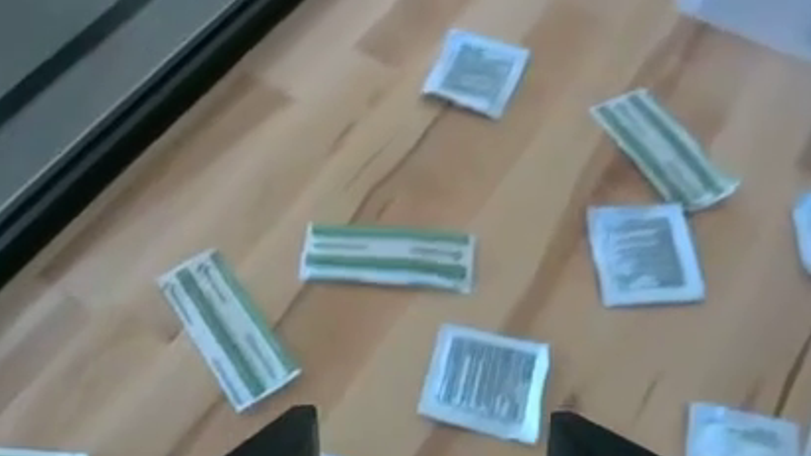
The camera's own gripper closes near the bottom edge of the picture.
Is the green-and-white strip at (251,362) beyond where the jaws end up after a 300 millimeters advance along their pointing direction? Nope.
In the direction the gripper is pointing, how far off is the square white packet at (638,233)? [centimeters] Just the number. 23.7
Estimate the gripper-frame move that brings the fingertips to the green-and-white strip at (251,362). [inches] left 2.9, down 2.7, forward 7.5
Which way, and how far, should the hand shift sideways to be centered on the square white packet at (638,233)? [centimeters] right 12.4
